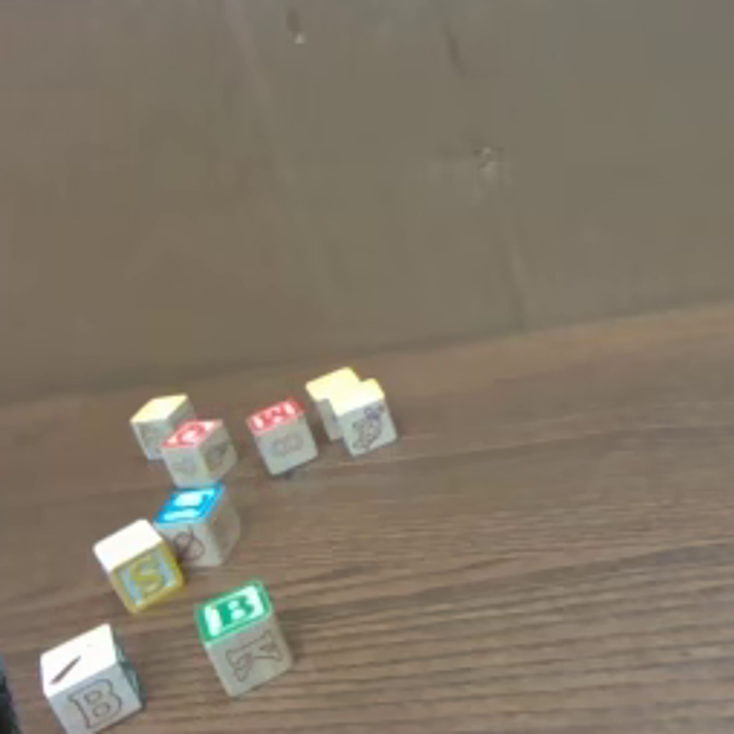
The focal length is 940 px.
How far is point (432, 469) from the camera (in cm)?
51.7
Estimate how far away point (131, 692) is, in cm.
39.3
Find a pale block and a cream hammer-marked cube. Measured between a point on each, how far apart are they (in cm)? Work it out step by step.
Pale block: pixel (197, 452), depth ≈ 55.7 cm
Cream hammer-marked cube: pixel (134, 553), depth ≈ 46.0 cm
Difference across the image ≈ 4.1 cm
Depth difference = 55.7 − 46.0 = 9.7 cm
Straight-line distance = √(difference across the image² + depth difference²) = √(4.1² + 9.7²) = 10.5 cm
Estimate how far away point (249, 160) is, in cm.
65.5
